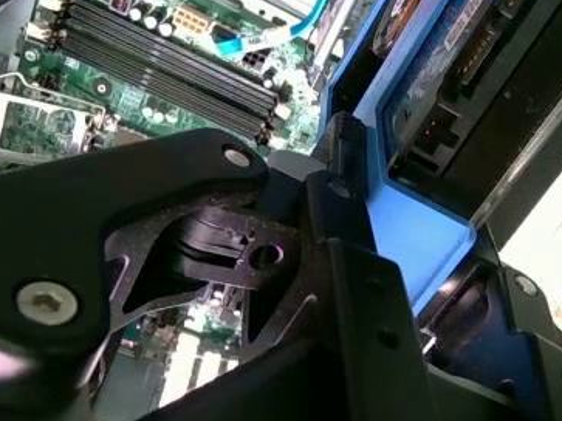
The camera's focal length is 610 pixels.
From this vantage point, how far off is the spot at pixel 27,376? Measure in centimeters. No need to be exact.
About 7 centimeters.

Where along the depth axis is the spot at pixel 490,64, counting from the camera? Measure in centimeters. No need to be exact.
Estimated at 13 centimeters.

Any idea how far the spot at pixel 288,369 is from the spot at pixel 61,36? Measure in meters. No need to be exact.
0.35 meters

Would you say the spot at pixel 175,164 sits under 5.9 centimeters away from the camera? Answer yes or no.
no

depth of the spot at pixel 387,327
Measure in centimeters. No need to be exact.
It's 8 centimeters away.

